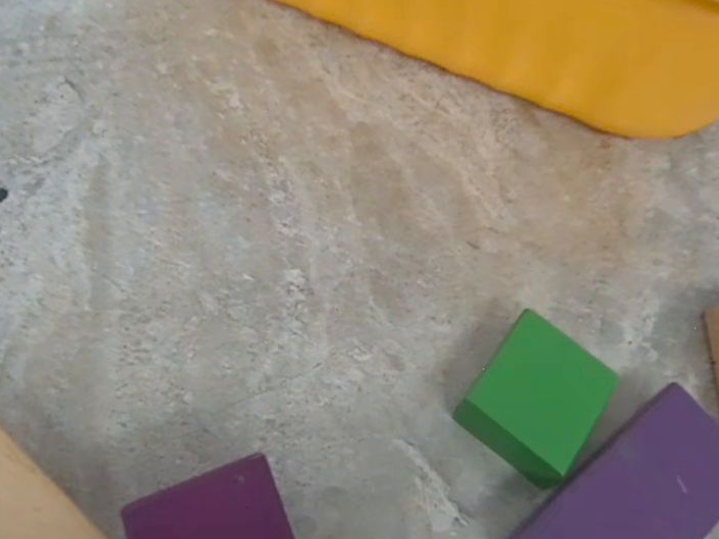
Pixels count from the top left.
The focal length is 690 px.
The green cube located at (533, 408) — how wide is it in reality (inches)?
About 1.1 in.
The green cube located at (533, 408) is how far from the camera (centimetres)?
Looks like 16.5 cm.
